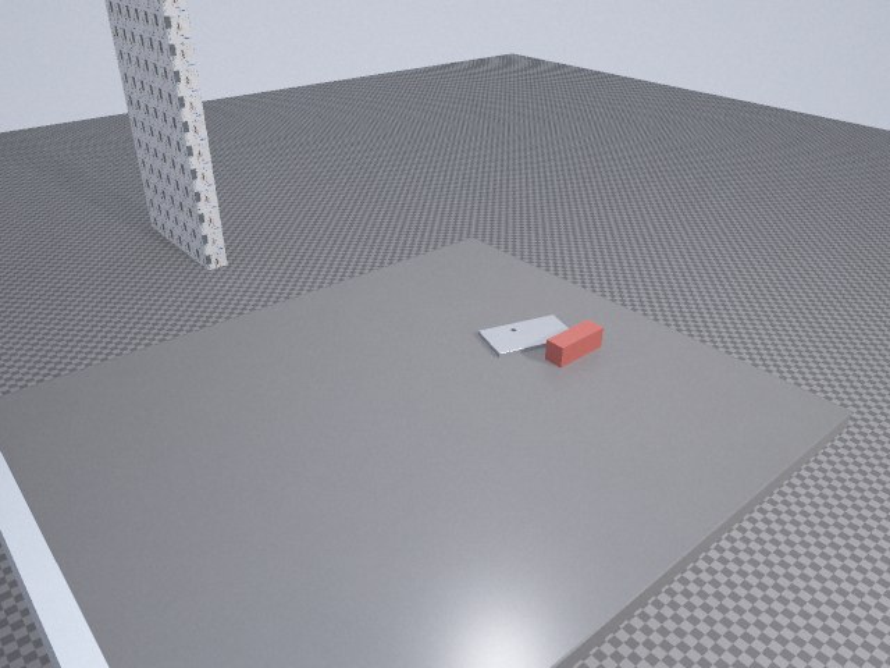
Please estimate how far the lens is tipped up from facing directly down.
59 deg

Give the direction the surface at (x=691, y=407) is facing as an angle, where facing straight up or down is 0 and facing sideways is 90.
0 deg

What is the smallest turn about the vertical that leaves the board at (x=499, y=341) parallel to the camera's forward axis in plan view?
66 deg

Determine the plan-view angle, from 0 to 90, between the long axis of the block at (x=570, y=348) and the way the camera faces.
49 deg

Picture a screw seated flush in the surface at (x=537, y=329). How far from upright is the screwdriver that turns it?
0 deg

